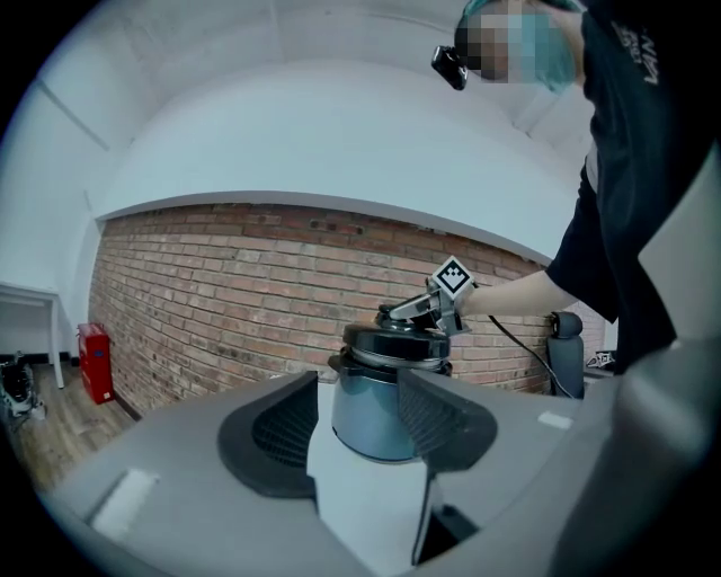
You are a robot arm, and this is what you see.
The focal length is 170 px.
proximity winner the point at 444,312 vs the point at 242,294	the point at 444,312
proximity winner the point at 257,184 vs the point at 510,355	the point at 257,184
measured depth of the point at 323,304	64.0 centimeters
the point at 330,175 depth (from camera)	56.8 centimeters
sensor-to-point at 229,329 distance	59.2 centimeters
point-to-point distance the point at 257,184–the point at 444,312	75.8 centimeters
